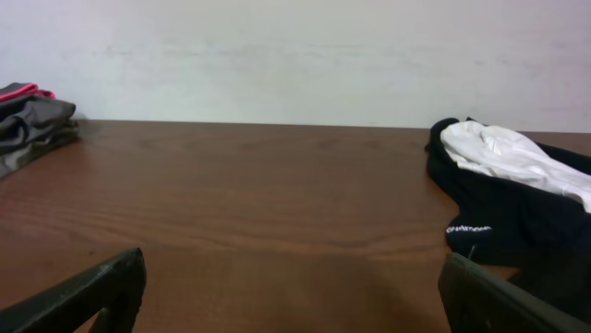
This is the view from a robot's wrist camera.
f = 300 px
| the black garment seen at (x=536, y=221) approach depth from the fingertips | 19.2 cm |
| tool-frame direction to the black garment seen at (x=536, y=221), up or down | down |
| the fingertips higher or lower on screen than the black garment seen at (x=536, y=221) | lower |
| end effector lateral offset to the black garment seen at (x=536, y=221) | 25.8 cm right |
